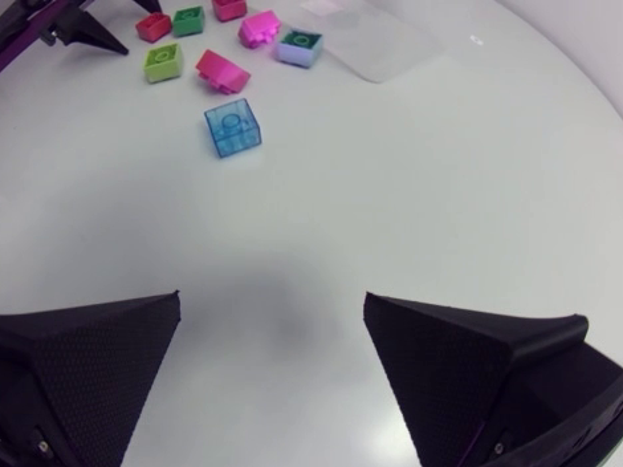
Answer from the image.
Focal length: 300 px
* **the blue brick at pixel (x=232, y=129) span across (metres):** 0.032
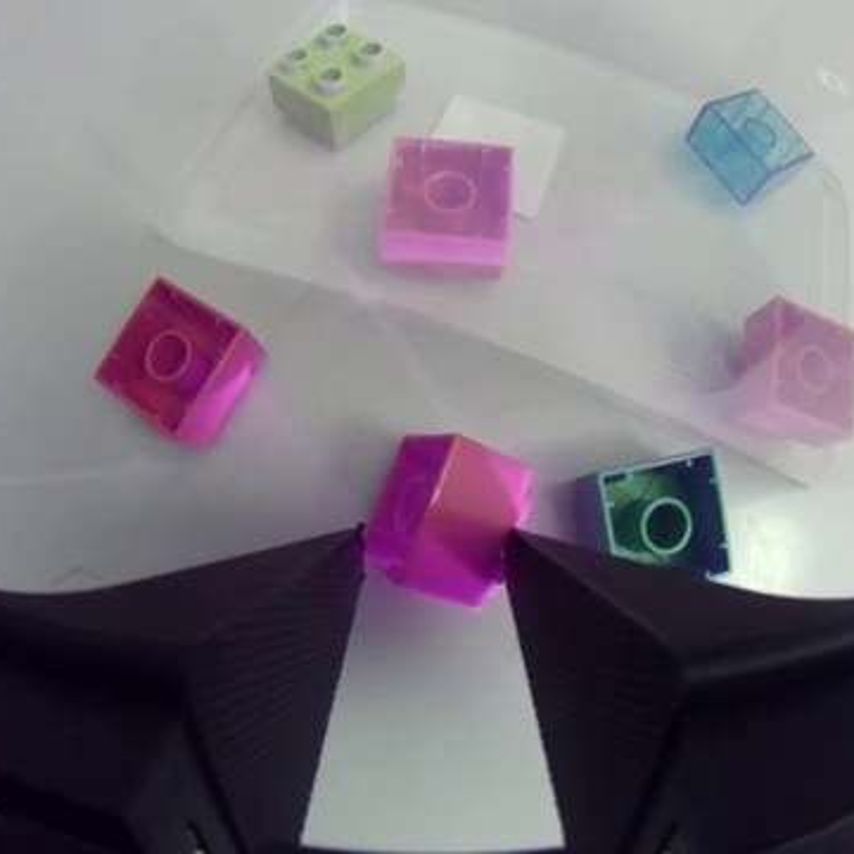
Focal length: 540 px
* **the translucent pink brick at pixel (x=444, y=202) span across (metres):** 0.032
